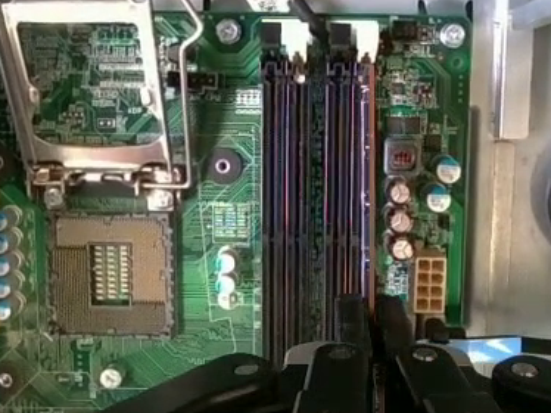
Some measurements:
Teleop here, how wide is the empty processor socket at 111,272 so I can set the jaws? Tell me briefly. Looks like 4.1 centimeters.
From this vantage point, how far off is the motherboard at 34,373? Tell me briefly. 19.7 centimeters or so.
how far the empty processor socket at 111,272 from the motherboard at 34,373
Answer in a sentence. My estimate is 4.6 centimeters.
